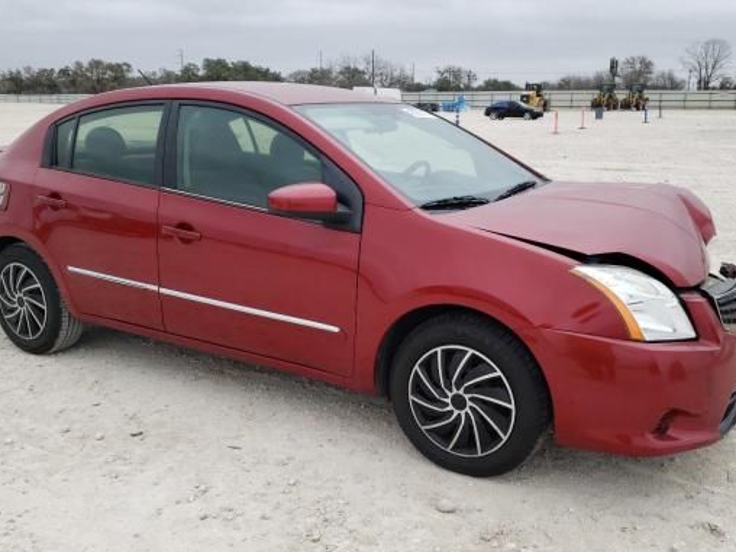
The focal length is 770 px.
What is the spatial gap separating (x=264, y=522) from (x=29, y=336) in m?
2.48

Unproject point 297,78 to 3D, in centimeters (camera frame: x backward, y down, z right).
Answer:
(-6933, -1767, -631)

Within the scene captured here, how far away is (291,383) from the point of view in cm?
429

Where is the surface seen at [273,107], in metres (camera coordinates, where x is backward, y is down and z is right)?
(-3.73, -0.81, -0.46)

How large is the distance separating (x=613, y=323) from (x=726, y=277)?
112cm

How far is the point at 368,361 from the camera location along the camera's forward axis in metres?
3.42

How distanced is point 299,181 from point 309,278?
47 centimetres

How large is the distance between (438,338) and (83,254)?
2221 mm

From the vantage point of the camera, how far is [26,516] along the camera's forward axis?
303 centimetres

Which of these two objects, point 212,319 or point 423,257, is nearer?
point 423,257

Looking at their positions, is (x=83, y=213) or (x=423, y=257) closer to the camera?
(x=423, y=257)

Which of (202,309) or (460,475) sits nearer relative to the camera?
(460,475)

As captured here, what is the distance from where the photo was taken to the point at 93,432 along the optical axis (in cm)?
376

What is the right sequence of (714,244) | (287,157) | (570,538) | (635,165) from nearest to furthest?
(570,538) → (287,157) → (714,244) → (635,165)

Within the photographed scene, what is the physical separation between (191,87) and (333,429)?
1.94 m

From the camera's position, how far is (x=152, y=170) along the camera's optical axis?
13.2ft

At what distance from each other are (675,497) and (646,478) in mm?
169

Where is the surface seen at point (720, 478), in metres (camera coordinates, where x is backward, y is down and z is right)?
(-3.27, 0.87, 1.51)

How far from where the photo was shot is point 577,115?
164 ft

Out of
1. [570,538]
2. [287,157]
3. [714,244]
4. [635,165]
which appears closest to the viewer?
[570,538]

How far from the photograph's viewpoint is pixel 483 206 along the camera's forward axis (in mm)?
3514

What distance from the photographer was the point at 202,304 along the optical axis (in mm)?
3876

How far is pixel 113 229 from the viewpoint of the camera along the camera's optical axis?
4.13 meters
